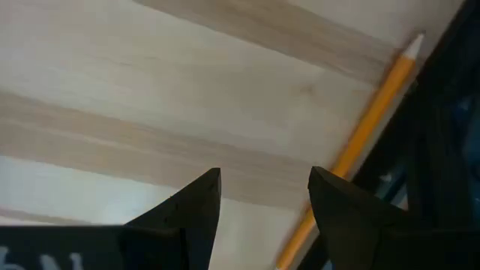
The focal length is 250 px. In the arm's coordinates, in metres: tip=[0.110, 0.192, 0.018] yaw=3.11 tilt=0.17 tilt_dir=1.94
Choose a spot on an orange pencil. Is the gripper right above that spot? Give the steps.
Orange pencil: pixel (358, 142)
Where the gripper would land: (257, 142)
Gap right in the image ≈ 0.059 m
Gap up in the image ≈ -0.002 m
Image right, in the arm's axes = (cos(yaw), sin(yaw)) = (cos(3.11), sin(3.11)) = (-1.000, 0.032)
Image up, in the arm's axes = (-sin(yaw), cos(yaw)) = (-0.032, -1.000)
Move = gap right × image right + gap up × image up = 0.059 × (-1.000, 0.032) + (-0.002) × (-0.032, -1.000) = (-0.059, 0.004) m
Goal = tip + move = (0.110, 0.192) + (-0.059, 0.004) = (0.051, 0.196) m
Distance to move = √((-0.059)² + 0.004²) = 0.059 m
Lined up (within 0.02 m)? 0.059 ≥ 0.02, so no
